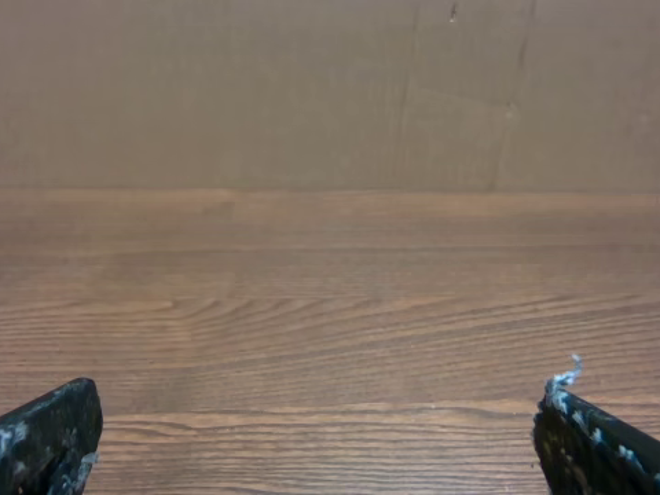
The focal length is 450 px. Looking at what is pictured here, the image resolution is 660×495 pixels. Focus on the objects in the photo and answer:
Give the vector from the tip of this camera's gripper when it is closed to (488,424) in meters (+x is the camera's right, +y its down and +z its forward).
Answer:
(0.107, 0.083, 0.201)

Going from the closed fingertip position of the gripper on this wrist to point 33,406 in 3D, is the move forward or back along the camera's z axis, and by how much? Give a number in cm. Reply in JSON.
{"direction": "back", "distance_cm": 1.9}

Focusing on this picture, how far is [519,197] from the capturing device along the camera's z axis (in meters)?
0.633

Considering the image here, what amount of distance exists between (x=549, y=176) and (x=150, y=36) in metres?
0.565

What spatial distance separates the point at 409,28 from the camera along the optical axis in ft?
1.766

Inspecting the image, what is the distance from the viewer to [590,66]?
580 mm

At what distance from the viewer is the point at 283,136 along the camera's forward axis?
1.928 feet

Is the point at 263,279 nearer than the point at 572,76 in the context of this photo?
Yes

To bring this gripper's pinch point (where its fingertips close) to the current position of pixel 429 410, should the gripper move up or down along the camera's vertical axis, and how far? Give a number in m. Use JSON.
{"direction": "down", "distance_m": 0.077}

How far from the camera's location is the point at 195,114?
0.564m

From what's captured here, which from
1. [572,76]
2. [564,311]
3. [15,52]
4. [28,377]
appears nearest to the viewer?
[28,377]

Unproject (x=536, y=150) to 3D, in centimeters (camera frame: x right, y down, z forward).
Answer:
(29.1, -13.7, 63.1)

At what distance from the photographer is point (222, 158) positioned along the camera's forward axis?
1.951 ft

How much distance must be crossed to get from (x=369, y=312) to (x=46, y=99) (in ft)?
1.554

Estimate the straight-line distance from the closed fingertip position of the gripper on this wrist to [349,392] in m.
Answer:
0.229

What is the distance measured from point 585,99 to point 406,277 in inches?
15.14

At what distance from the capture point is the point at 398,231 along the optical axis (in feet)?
1.724

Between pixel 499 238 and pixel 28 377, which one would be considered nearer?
pixel 28 377

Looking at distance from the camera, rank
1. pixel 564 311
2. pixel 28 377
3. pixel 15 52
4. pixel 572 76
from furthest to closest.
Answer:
pixel 572 76 > pixel 15 52 > pixel 564 311 > pixel 28 377

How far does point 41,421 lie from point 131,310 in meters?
0.328

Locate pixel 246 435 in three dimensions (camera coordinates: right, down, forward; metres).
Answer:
(-0.052, 0.118, 0.279)

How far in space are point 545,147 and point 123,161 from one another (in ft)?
1.898

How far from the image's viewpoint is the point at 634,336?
1.249 ft

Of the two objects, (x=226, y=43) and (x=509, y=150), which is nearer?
(x=226, y=43)

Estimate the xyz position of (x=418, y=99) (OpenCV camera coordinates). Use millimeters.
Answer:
(115, -192, 581)

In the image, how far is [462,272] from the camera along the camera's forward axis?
454 mm

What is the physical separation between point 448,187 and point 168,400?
0.484 metres
